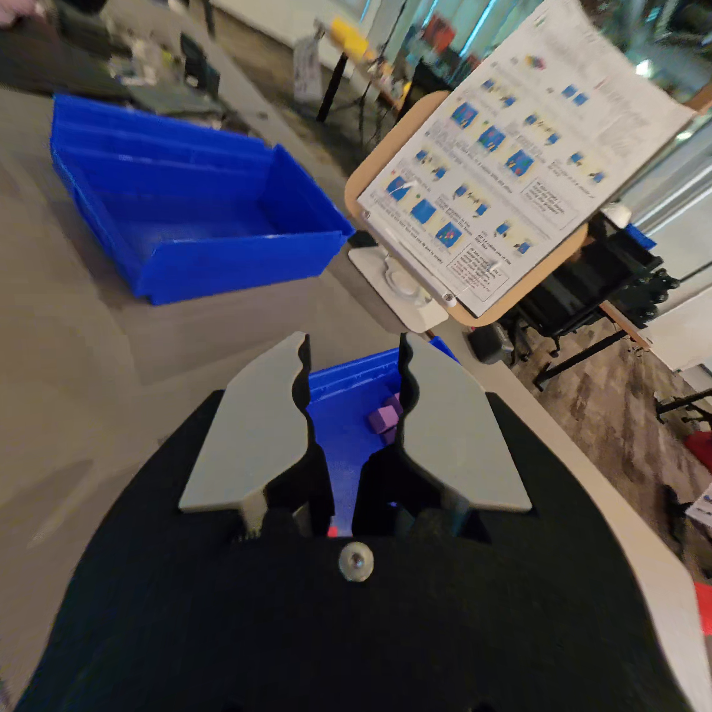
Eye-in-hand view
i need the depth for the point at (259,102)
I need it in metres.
0.908m
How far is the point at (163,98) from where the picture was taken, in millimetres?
611mm
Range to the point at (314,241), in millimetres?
409mm
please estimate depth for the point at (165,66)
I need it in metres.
0.737m
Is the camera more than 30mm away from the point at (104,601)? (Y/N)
Y
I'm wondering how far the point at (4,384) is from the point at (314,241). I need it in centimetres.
33.3cm
